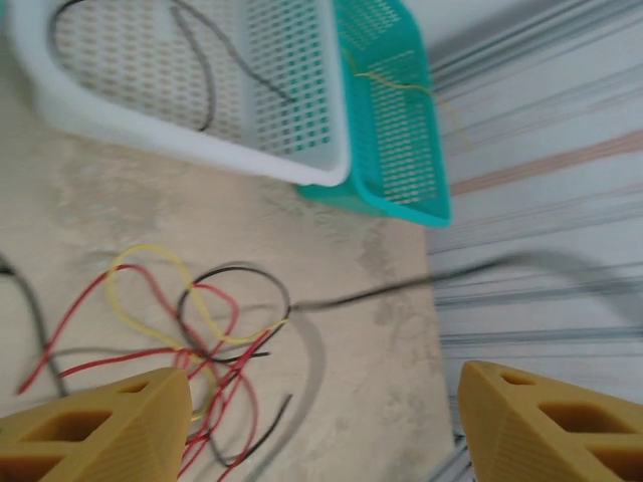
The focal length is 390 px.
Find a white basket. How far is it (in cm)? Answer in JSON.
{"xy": [131, 87], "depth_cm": 31.9}
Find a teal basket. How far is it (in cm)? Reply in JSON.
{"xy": [396, 180], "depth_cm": 61.5}
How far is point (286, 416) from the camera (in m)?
0.392
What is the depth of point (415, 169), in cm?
60.3
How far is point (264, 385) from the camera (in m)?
0.378
